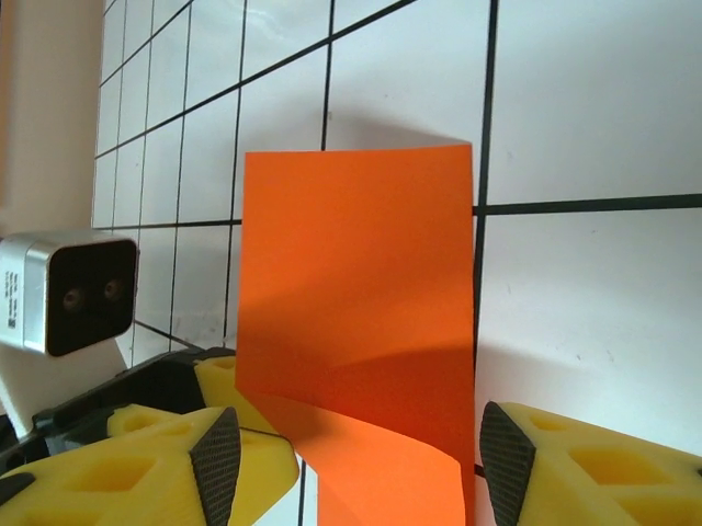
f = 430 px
farther of point (44, 140) and point (426, 262): point (44, 140)
camera-nearest of point (370, 175) and point (109, 175): point (370, 175)
point (228, 150)/point (94, 191) closer to camera: point (228, 150)
point (271, 162) z-depth: 0.175 metres
range point (44, 140) to point (370, 175): 0.617 metres
